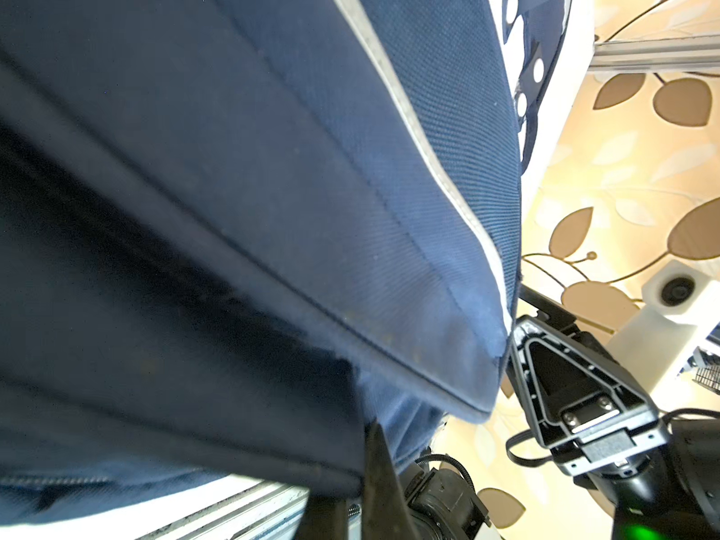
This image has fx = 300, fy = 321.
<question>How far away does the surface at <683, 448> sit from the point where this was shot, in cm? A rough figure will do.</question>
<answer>22 cm.</answer>
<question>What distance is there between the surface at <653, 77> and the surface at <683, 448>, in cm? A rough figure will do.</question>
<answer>67 cm.</answer>
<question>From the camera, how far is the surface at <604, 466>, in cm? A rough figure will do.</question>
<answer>21 cm.</answer>
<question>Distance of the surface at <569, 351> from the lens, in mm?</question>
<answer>194 mm.</answer>
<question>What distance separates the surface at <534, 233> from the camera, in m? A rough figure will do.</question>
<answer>0.66 m.</answer>
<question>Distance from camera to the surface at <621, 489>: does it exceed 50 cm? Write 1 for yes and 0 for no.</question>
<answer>0</answer>
